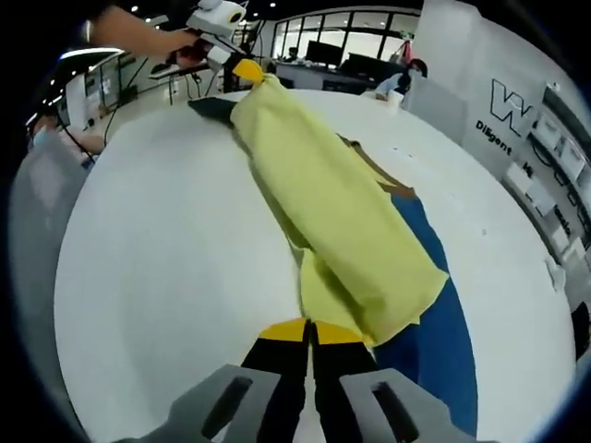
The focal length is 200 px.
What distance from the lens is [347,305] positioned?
0.13m

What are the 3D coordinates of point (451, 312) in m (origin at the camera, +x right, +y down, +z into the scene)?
(0.132, 0.075, 0.130)

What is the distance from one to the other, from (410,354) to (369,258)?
8.1cm

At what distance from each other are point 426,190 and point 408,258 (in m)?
0.18

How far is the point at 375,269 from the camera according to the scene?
129mm

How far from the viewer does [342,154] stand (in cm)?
17.8

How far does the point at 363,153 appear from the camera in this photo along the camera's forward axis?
0.28m

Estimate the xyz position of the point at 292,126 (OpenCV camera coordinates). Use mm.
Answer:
(-16, -117, 199)

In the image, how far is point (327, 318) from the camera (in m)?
0.12

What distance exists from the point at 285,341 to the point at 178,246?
0.12 meters

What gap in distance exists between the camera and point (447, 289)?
0.14 m

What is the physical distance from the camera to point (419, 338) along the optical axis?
0.11m

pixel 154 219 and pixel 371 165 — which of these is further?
pixel 371 165

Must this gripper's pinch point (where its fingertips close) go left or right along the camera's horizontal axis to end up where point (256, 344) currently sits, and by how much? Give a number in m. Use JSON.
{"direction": "left", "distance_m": 0.034}

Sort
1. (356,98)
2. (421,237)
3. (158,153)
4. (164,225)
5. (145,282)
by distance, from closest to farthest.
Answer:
(145,282) < (164,225) < (421,237) < (158,153) < (356,98)

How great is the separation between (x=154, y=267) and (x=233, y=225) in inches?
3.04

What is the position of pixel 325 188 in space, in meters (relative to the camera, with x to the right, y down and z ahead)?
(0.017, -0.037, 0.169)

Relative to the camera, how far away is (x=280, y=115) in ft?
0.68

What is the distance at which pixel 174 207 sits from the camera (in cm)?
16.0

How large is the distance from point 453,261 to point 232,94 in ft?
2.14

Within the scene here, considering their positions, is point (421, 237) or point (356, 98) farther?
point (356, 98)

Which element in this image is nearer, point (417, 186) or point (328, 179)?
point (328, 179)

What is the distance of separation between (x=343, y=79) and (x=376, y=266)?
7.458ft

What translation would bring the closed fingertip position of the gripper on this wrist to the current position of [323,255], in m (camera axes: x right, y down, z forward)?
(0.002, -0.037, 0.016)

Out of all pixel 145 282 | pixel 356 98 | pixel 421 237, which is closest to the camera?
pixel 145 282

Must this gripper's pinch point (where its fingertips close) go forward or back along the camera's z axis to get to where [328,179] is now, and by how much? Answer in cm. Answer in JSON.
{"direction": "forward", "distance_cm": 4.5}

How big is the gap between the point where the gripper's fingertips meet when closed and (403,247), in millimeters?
77
